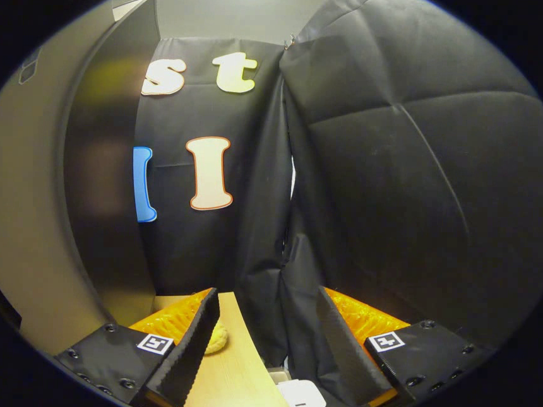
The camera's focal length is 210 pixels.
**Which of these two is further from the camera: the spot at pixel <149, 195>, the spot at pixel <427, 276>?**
The spot at pixel <149, 195>

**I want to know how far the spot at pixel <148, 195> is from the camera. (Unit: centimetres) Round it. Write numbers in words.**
Sixty-three centimetres

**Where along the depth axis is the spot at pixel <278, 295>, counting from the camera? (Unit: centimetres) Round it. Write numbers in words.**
Eighty-five centimetres

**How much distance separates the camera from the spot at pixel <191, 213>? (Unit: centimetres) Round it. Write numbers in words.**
Seventy-one centimetres

